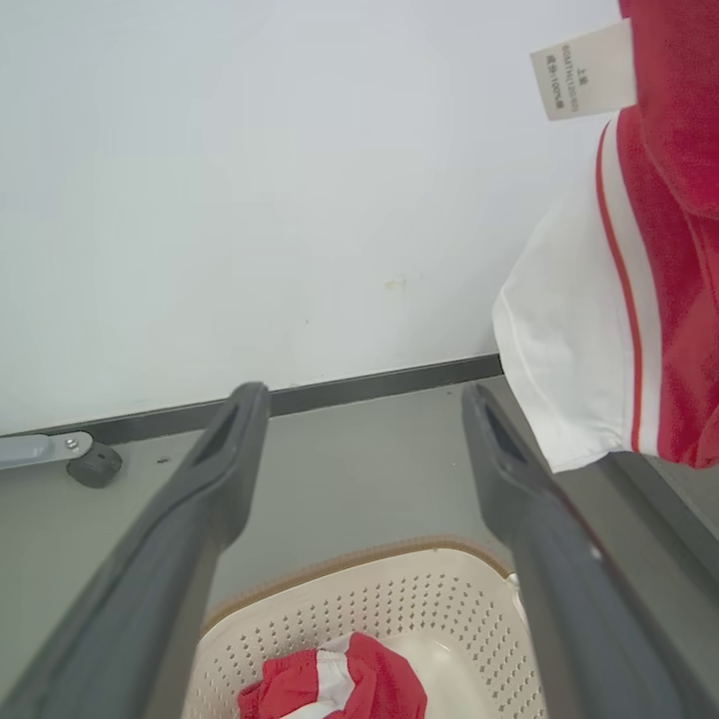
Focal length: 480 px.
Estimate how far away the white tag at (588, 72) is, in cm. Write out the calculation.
True size ~ 3.0 cm
Endpoints: (538, 85), (633, 61)
Apparent size = sqrt((633 - 538)**2 + (85 - 61)**2) = 98 px
Depth = focal length * true size / apparent size = 480 * 3.0 / 98 = 14.7 cm
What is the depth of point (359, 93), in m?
0.503
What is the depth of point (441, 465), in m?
0.689
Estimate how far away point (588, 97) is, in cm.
16.3
